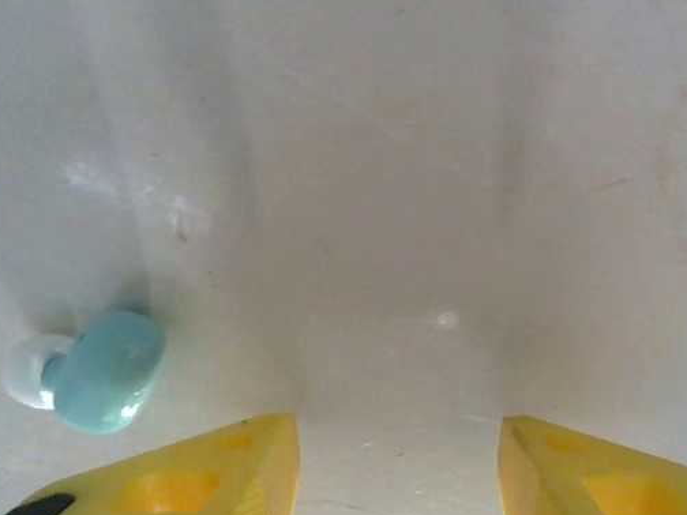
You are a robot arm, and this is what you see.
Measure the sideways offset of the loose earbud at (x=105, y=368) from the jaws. Left by 46 millimeters
